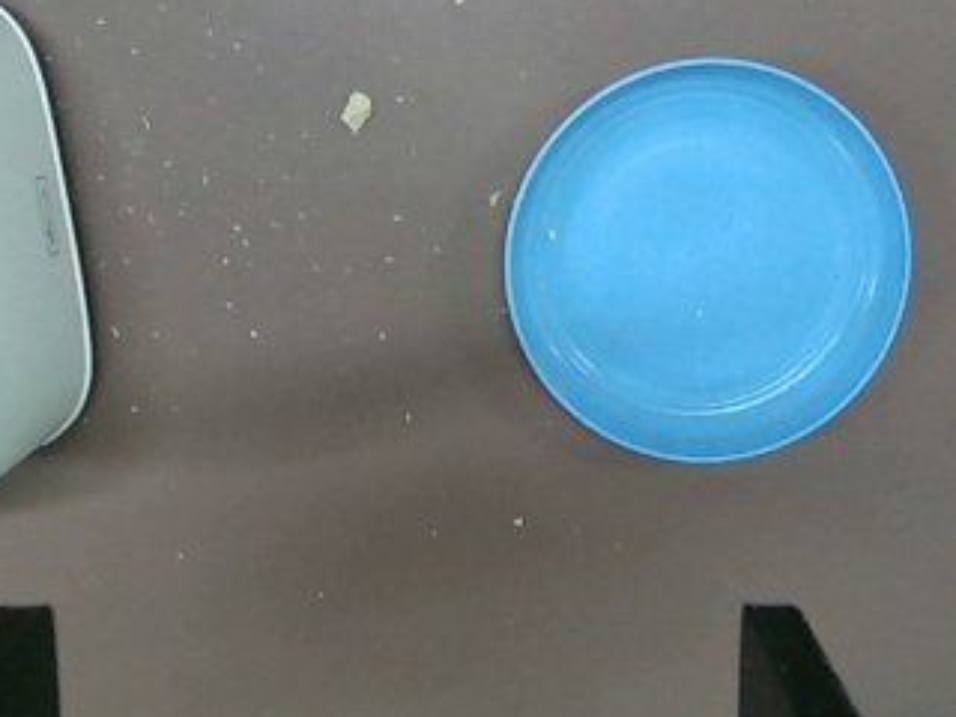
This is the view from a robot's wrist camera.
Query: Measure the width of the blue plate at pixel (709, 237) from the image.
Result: about 7.8 inches
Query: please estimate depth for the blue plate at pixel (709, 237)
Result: about 22.8 inches
